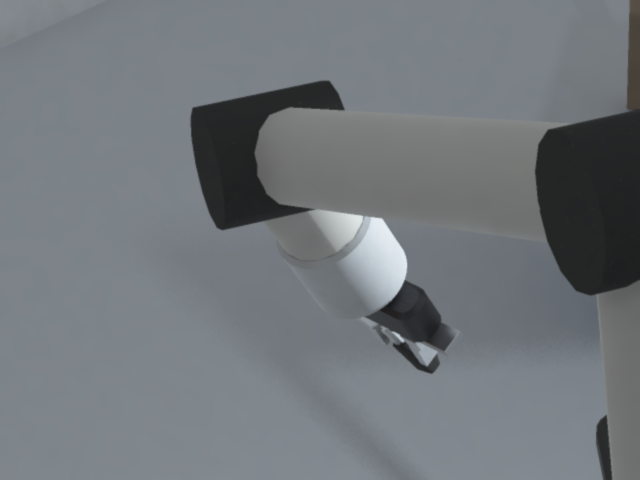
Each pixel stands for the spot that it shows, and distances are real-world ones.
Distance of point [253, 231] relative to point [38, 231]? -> Approx. 0.42 m
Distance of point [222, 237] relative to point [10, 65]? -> Approx. 0.92 m
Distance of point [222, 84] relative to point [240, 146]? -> Approx. 3.07 m
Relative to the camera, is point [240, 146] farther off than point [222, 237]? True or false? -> False
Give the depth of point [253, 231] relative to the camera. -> Approx. 3.58 m
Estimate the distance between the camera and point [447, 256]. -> Approx. 3.46 m
